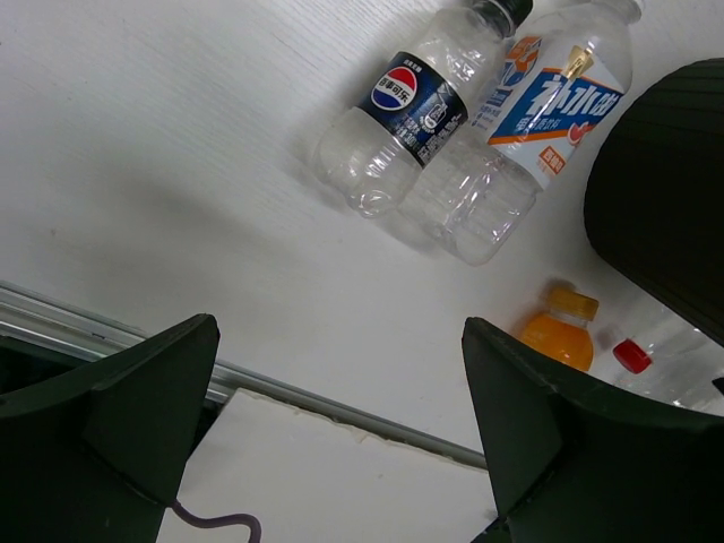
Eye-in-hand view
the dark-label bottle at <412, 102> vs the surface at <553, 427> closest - the surface at <553, 427>
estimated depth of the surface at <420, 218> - 302 millimeters
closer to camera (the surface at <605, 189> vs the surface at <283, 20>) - the surface at <283, 20>
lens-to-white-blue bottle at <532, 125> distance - 257 millimeters
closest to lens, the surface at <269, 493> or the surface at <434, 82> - the surface at <434, 82>
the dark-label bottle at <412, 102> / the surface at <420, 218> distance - 83 millimeters
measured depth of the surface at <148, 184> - 278 millimeters
